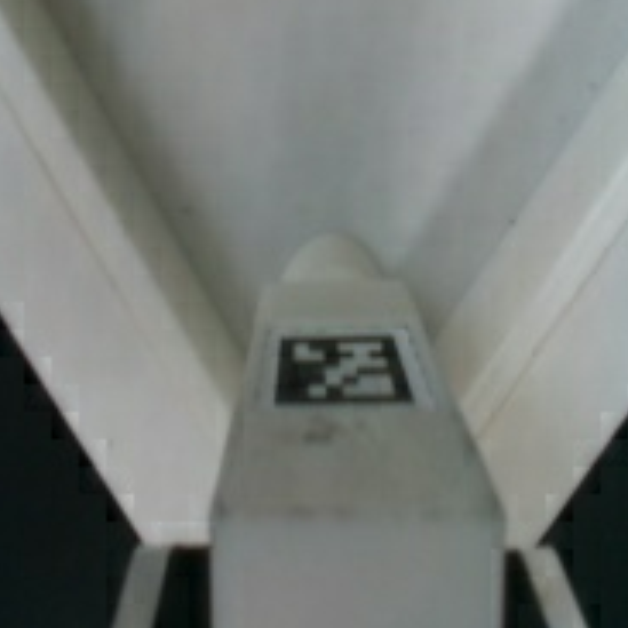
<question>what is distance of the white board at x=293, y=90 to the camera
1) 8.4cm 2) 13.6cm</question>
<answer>2</answer>
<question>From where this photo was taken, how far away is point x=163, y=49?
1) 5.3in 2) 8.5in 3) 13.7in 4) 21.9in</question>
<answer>1</answer>
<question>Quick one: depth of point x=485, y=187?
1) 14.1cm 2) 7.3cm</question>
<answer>1</answer>
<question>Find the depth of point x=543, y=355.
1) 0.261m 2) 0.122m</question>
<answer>2</answer>
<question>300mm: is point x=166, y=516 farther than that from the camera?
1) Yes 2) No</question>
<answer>2</answer>
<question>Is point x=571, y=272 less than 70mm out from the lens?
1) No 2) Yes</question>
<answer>1</answer>
